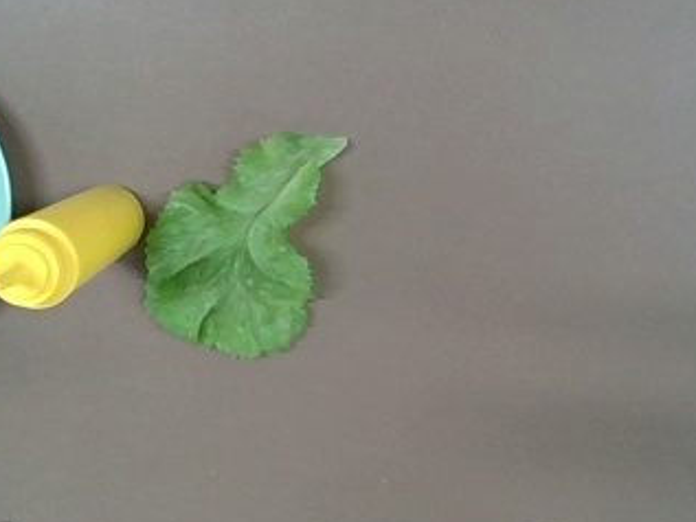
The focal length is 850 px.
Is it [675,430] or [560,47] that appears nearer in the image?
[560,47]

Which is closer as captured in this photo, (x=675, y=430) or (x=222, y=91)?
(x=222, y=91)

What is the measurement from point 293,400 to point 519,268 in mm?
177

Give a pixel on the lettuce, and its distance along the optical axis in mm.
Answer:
[240,248], 551 mm

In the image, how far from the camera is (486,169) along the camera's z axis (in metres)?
0.548

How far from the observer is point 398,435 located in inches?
23.18

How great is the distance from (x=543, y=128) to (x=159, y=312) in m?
0.277

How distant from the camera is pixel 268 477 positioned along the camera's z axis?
600 mm

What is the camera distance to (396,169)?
550 millimetres

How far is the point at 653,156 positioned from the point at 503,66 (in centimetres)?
11.1

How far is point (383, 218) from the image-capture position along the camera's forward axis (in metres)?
0.557

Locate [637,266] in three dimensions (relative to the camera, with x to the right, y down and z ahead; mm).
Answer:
(189, 3, 557)

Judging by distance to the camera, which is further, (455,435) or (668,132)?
(455,435)

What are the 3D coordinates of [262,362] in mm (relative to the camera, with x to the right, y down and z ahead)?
(-59, 69, 582)

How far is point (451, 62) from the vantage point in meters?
0.534

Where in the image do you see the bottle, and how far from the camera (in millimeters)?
(62, 248), 424 millimeters

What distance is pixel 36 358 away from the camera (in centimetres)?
58.9

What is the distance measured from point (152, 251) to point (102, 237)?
0.260 ft

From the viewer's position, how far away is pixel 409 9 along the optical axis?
528 mm
